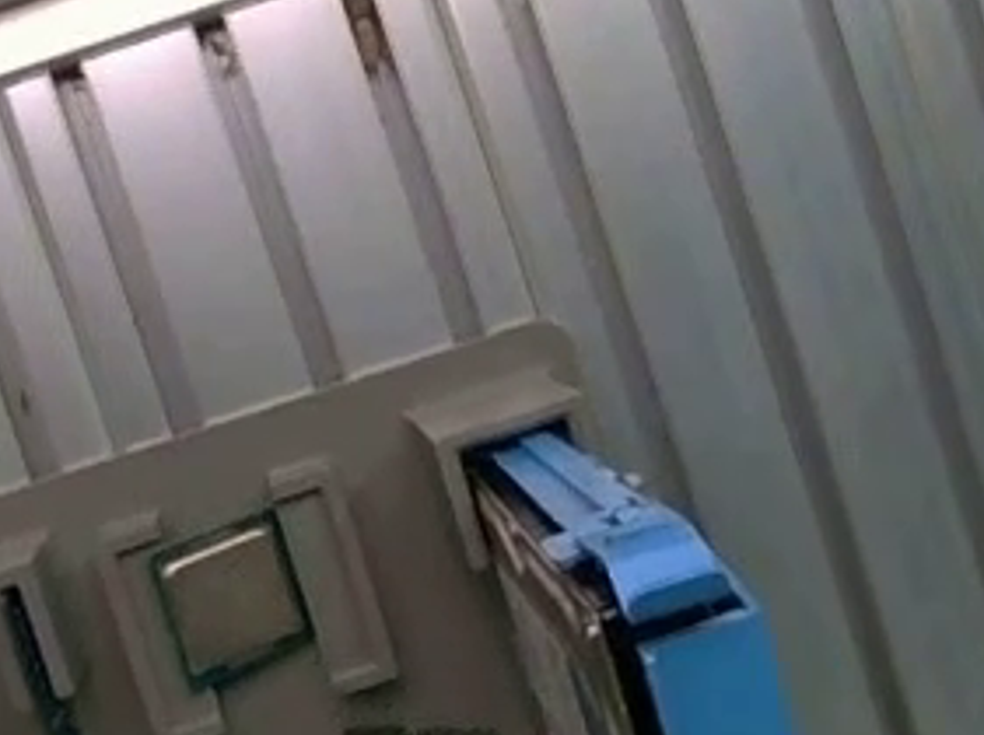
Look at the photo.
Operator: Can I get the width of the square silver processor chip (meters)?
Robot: About 0.033m, judging by the image.
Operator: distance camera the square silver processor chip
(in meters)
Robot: Looks like 0.358m.
